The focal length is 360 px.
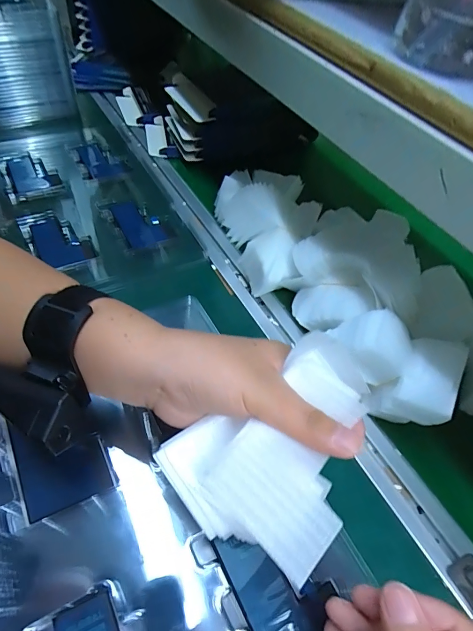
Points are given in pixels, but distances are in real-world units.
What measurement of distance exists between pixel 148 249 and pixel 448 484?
2.138 feet

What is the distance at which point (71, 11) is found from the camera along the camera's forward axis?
804 millimetres

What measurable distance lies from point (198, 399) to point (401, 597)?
131 mm

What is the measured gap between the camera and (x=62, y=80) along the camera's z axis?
0.625m

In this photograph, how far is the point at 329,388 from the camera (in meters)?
0.197

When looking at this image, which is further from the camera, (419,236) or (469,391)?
(419,236)

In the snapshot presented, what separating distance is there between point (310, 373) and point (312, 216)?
31.0 centimetres

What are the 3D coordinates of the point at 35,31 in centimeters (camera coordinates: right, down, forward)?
(-29.7, -40.0, 55.3)

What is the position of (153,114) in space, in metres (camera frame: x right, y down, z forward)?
(-0.150, -0.334, 0.661)

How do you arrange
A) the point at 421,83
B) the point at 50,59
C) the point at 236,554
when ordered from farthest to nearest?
the point at 50,59
the point at 421,83
the point at 236,554

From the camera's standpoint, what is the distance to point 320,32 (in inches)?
11.54

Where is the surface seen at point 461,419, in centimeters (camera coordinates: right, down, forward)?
(38.9, 19.4, 65.6)

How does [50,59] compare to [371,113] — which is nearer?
[371,113]

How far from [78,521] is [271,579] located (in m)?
0.143

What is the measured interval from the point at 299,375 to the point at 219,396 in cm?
4.6

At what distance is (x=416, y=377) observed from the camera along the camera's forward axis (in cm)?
30.8

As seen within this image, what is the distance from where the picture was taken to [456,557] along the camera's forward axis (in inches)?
11.19

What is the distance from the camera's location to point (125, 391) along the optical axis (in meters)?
0.203

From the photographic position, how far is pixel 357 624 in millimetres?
169

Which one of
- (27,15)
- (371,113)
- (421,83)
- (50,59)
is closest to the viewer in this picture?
(421,83)

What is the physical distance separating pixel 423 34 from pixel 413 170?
74mm

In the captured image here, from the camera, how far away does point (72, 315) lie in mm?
202

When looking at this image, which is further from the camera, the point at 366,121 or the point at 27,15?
the point at 27,15
